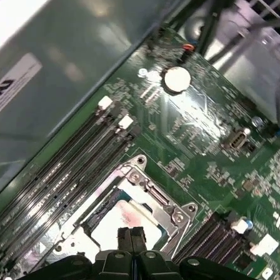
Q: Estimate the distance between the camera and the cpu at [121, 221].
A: approximately 18.9 cm
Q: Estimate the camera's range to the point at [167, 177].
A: approximately 20.2 cm
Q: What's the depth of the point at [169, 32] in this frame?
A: approximately 20.5 cm
